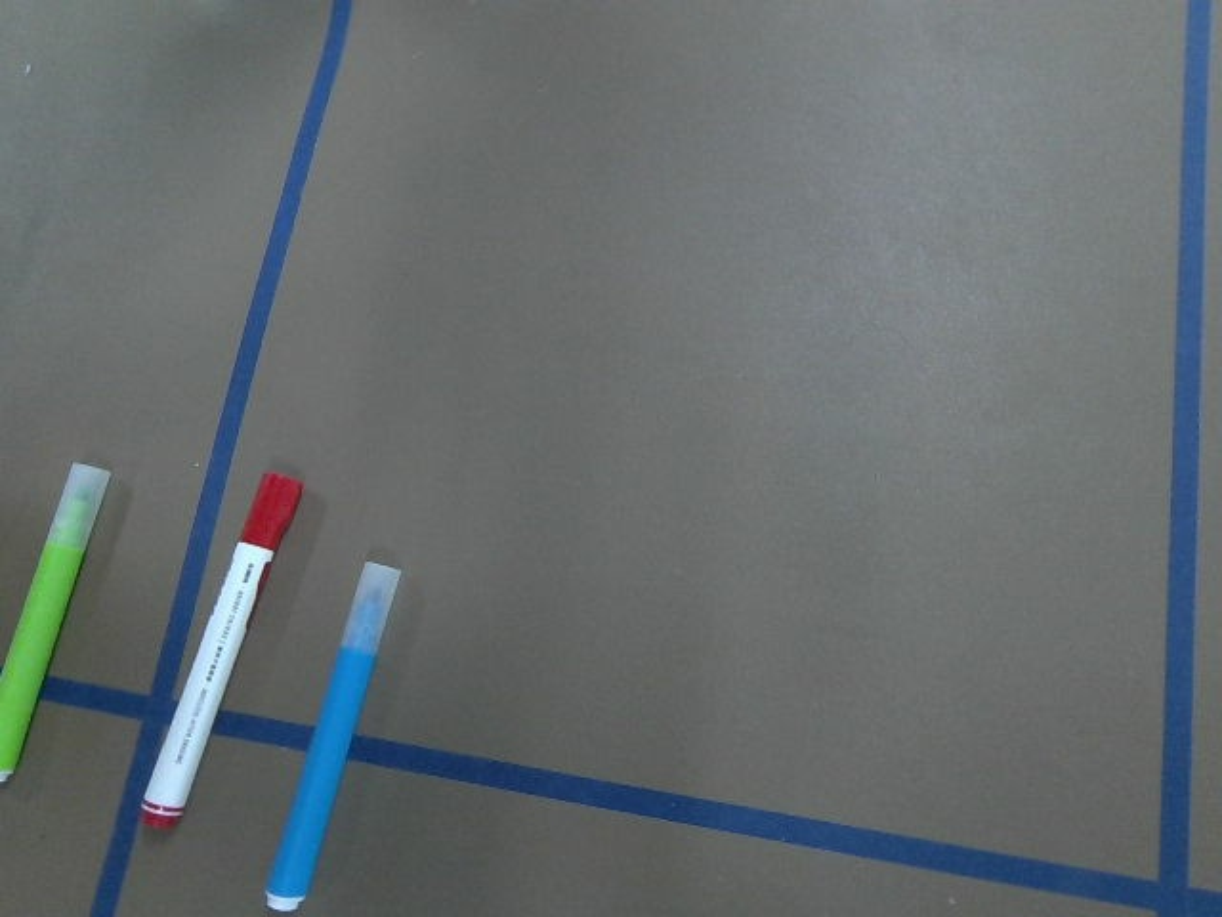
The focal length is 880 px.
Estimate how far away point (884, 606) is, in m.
0.348
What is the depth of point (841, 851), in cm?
32.8
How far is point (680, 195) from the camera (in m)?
0.399
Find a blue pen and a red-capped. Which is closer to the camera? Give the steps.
Blue pen: pixel (298, 851), depth ≈ 33.4 cm
Red-capped: pixel (277, 495), depth ≈ 37.2 cm
Depths: 33.4 < 37.2
Closer to the camera: blue pen
